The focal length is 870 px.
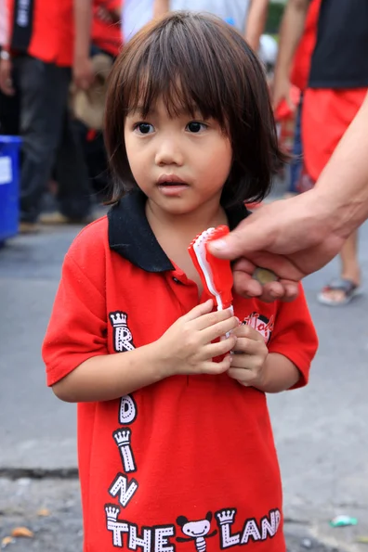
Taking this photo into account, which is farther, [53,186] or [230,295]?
[53,186]

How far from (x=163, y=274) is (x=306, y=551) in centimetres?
118

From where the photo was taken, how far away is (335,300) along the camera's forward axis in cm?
449

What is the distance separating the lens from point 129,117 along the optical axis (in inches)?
65.4

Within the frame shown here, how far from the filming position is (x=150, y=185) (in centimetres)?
163

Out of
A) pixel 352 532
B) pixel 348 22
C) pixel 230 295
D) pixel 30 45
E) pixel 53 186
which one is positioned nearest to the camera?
pixel 230 295

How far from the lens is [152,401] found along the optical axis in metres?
1.68

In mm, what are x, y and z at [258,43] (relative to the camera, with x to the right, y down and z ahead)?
(367, -1146, 4289)

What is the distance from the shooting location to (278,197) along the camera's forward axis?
9171 mm

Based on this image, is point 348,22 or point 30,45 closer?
point 348,22

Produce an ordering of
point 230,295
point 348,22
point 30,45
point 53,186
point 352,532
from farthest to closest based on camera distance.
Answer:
1. point 53,186
2. point 30,45
3. point 348,22
4. point 352,532
5. point 230,295

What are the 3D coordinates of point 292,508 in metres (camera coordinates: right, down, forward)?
(0.33, 0.70, 2.64)

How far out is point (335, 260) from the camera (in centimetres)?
571

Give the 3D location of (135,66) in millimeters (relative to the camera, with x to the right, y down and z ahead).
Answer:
(-92, -395, 1644)

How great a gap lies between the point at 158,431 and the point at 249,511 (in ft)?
0.84

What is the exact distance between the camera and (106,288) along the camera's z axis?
1664 millimetres

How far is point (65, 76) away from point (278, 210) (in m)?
4.71

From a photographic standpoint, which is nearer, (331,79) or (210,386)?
(210,386)

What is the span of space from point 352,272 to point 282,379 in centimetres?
281

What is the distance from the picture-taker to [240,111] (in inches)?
65.2

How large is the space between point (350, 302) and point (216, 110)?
10.0 ft

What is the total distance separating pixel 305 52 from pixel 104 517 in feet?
10.9

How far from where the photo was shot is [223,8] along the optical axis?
4223 mm
